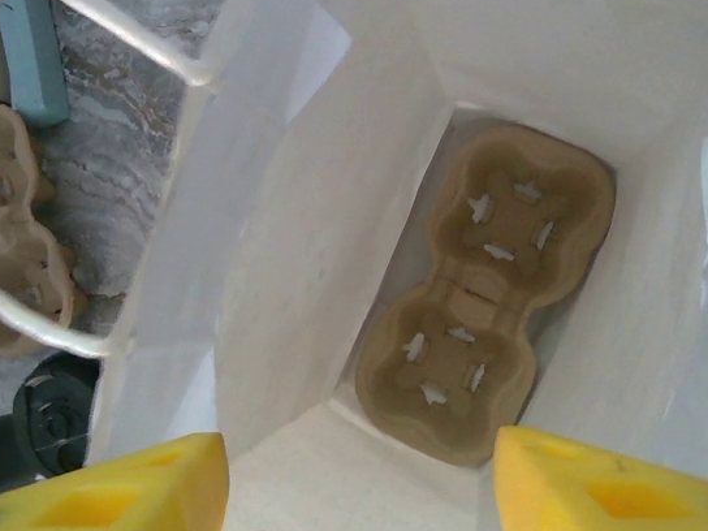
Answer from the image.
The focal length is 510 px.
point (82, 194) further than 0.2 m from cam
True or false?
true
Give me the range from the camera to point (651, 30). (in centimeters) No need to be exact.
About 17 cm.
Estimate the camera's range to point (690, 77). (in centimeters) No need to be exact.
I'd estimate 18 cm.
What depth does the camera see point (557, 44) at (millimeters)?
Close to 205 mm.
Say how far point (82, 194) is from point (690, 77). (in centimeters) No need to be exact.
The distance is about 46 cm.
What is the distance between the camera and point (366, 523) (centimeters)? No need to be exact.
Point (366, 523) sits about 22 cm away.
